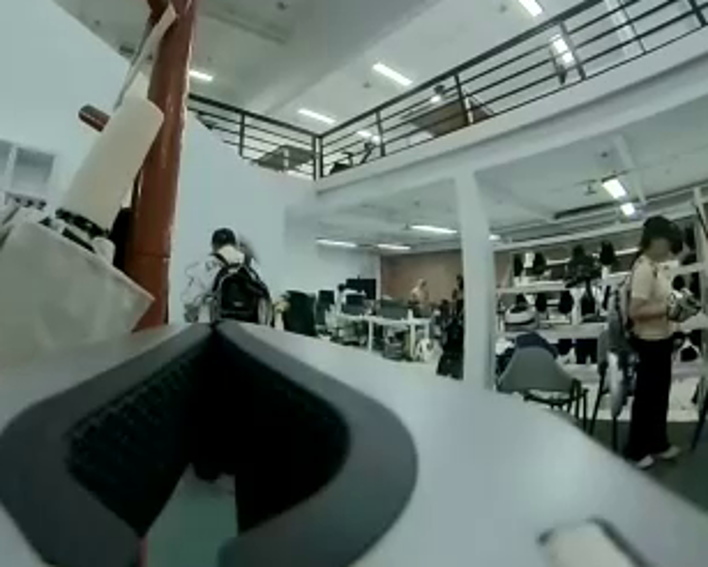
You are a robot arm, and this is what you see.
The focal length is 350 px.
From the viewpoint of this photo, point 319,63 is 5.3 meters away.
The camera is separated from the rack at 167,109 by 0.2 meters.
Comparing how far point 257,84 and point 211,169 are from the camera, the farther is point 257,84.
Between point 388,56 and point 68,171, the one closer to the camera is point 68,171.
